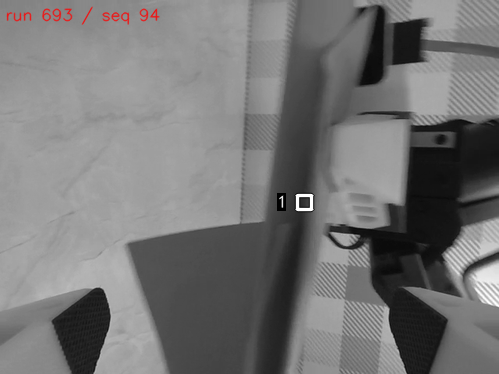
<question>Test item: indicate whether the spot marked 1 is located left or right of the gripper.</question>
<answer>right</answer>
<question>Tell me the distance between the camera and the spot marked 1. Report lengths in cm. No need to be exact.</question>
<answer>10</answer>
